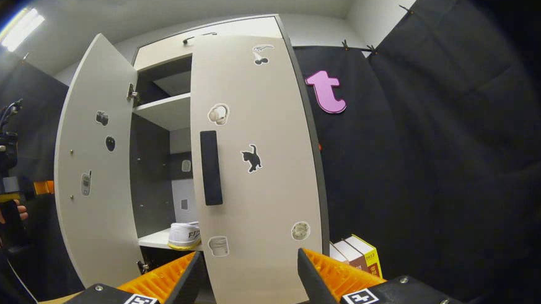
Query: At what distance from the camera does the spot at column 270, row 173 appear?
1: 40 cm
2: 78 cm
Result: 1
Query: At what distance from the camera does the shoe cabinet at column 171, row 111 appear?
1: 60 cm
2: 105 cm
Result: 1
Query: At what distance from the camera does the white shoe at column 185, row 235 appear?
1: 39 cm
2: 83 cm
3: 18 cm
Result: 1
Query: At what distance from the camera does the spot at column 197, row 116 appear?
1: 39 cm
2: 22 cm
Result: 1
Query: At what distance from the camera does the spot at column 165, row 156 appear?
1: 36 cm
2: 69 cm
3: 9 cm
4: 18 cm
Result: 2
